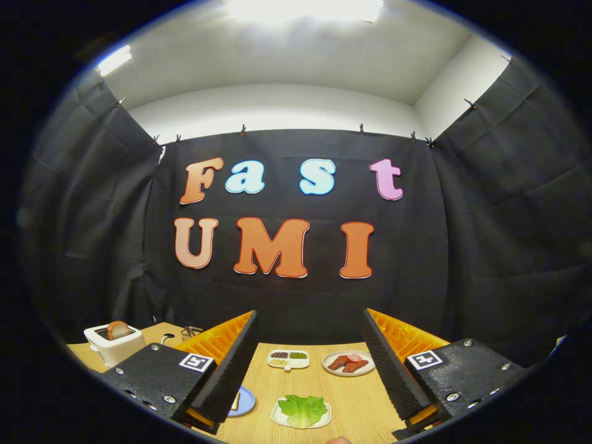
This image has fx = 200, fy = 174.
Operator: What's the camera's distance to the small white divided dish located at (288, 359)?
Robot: 0.60 meters
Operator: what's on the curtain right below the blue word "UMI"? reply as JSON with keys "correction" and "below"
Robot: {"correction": "UMI is in orange tones, not blue", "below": "no letters, just plain black curtain"}
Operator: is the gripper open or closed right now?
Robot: open
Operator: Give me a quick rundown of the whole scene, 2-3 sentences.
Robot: Fisheye view from a gripper, with two black and orange jaws reaching over a light wood table that holds several dishes of food and a white toaster-like box. Black curtains hang behind the table, with colorful cutout letters on them. Bright ceiling lights are visible at the top.
